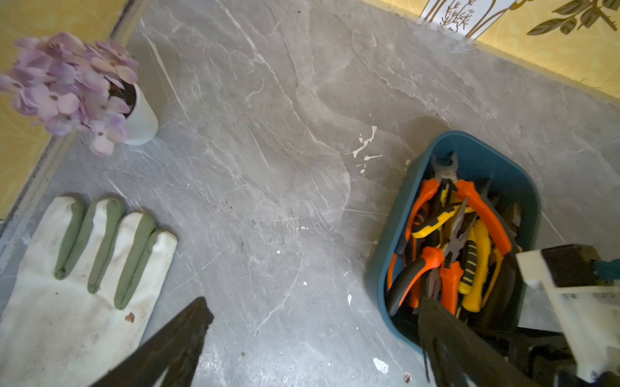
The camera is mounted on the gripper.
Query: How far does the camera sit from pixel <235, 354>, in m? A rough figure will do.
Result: 0.25 meters.
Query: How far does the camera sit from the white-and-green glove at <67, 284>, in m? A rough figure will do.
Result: 0.23 meters.
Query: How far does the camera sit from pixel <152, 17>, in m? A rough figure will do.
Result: 0.31 meters.
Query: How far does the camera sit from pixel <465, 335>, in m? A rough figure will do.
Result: 0.07 meters.
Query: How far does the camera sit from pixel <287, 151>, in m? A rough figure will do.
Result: 0.30 meters.
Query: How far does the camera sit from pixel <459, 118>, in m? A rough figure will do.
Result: 0.36 meters.
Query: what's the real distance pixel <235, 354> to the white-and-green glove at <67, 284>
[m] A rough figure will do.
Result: 0.19 meters.
